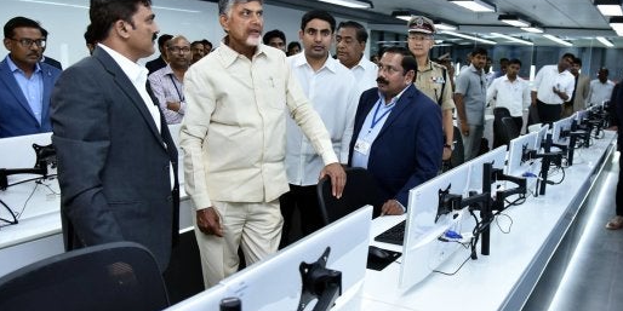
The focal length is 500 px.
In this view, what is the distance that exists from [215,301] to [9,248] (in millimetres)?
1627

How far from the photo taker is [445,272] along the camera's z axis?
1.71 meters

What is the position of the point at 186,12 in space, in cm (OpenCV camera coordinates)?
(-205, -235, 821)

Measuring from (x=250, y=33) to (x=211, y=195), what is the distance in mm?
630

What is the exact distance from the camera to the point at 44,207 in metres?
2.29

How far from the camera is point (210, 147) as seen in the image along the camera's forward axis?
190cm

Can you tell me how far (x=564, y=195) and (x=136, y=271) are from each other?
2.55 metres

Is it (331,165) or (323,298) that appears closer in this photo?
(323,298)

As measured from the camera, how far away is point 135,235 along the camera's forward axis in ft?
4.91

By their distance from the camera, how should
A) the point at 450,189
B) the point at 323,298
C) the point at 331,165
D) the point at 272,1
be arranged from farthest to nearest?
the point at 272,1
the point at 331,165
the point at 450,189
the point at 323,298

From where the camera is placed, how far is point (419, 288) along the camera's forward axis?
5.18ft

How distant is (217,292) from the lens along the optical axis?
0.69 m

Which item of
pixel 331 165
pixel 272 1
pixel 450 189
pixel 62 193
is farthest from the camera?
pixel 272 1

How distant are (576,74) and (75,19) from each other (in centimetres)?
727

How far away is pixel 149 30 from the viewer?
1512 millimetres

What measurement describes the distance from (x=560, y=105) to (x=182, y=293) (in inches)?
237

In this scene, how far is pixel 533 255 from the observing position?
189cm

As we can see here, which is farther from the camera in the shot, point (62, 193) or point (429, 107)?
point (429, 107)

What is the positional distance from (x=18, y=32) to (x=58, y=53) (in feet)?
14.1

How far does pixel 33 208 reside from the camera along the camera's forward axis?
88.9 inches

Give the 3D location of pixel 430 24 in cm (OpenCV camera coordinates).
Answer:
(80, -87, 324)

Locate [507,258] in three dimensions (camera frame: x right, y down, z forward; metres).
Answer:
(0.74, 0.39, 1.86)

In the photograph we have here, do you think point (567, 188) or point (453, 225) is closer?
point (453, 225)
